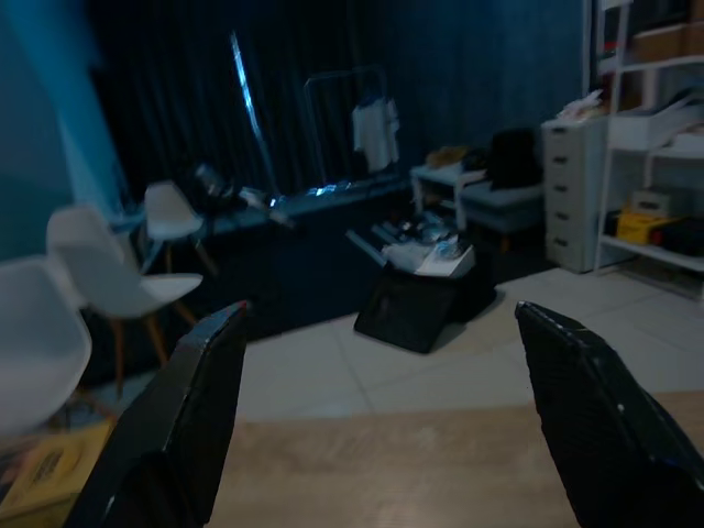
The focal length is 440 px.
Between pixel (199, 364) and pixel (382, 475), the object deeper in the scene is pixel (382, 475).
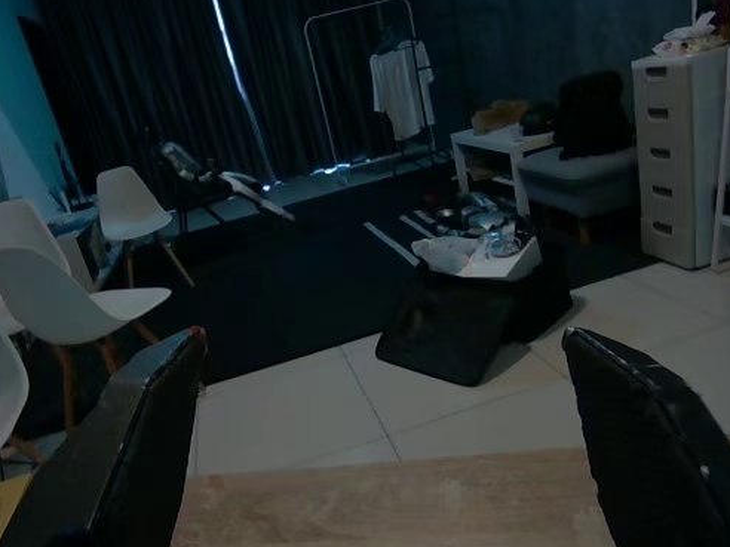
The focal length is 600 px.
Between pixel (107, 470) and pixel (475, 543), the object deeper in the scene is pixel (475, 543).
